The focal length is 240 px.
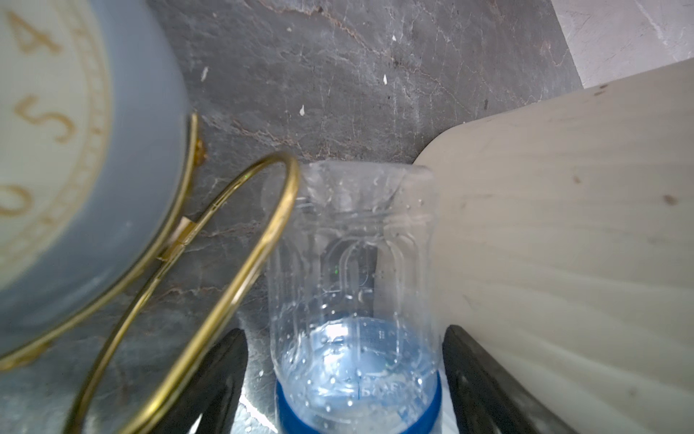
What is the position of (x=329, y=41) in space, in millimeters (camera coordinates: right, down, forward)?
(-9, -74, 119)

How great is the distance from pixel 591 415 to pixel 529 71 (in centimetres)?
29.7

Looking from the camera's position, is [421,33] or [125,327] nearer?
[125,327]

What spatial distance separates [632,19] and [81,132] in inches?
20.93

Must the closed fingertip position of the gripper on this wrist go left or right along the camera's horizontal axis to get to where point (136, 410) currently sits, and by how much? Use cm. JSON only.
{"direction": "left", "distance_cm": 7.2}

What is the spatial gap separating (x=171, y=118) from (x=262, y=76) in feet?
0.21

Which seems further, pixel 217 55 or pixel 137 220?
pixel 217 55

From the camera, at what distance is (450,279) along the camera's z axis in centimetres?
10.2

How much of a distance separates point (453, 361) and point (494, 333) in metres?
0.02

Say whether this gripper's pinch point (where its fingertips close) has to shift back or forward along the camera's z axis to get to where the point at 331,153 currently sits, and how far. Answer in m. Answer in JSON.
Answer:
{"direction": "forward", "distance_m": 0.029}

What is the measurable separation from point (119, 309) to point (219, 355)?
37 mm

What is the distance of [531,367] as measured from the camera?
0.07 metres

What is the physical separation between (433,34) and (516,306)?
161mm

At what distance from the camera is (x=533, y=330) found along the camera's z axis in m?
0.08

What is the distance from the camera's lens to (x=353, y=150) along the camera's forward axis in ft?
0.43

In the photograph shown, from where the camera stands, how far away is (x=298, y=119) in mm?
112

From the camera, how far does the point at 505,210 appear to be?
0.09m

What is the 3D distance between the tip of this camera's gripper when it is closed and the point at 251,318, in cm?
4.3

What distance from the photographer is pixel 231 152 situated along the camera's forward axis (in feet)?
0.32

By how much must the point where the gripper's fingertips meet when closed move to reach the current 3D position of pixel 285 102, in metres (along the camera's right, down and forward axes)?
(-0.027, -0.093, 0.014)

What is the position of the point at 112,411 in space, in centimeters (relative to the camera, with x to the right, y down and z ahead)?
(-7.8, 6.4, 8.1)

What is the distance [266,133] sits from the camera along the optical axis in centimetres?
10.4

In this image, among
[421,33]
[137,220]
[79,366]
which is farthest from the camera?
[421,33]

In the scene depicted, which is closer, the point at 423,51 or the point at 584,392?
the point at 584,392

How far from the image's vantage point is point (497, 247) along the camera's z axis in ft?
0.29

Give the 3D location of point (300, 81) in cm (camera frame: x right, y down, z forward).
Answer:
(-2.1, -5.3, 11.1)

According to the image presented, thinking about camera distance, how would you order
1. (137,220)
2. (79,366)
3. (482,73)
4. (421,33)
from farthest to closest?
(482,73), (421,33), (79,366), (137,220)
